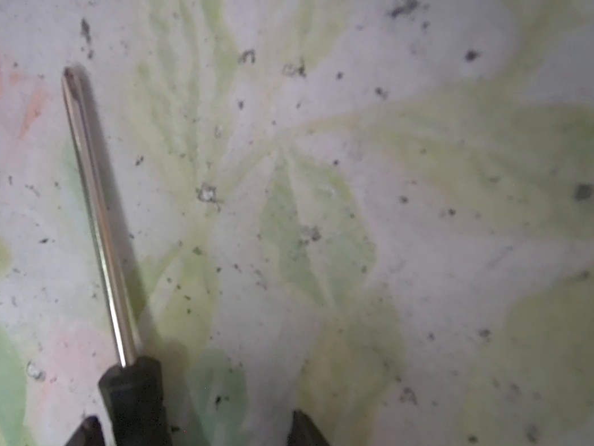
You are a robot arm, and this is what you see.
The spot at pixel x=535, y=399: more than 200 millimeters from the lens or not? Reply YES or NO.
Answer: NO
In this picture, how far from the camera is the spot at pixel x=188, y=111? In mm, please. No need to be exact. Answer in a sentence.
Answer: The distance between the lens and the spot at pixel x=188, y=111 is 90 millimeters.
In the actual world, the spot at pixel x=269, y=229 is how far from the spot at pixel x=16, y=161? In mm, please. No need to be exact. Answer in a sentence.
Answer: The direct distance between the spot at pixel x=269, y=229 and the spot at pixel x=16, y=161 works out to 71 millimeters.
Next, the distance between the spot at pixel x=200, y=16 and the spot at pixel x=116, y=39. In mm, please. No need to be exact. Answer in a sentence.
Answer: Measured in 3D, the distance from the spot at pixel x=200, y=16 to the spot at pixel x=116, y=39 is 22 millimeters.
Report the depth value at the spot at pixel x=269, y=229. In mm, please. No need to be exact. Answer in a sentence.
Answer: The picture puts the spot at pixel x=269, y=229 at a depth of 95 millimeters.
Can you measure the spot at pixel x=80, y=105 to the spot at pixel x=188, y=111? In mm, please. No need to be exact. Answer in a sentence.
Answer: The segment joining the spot at pixel x=80, y=105 and the spot at pixel x=188, y=111 has a length of 29 millimeters.
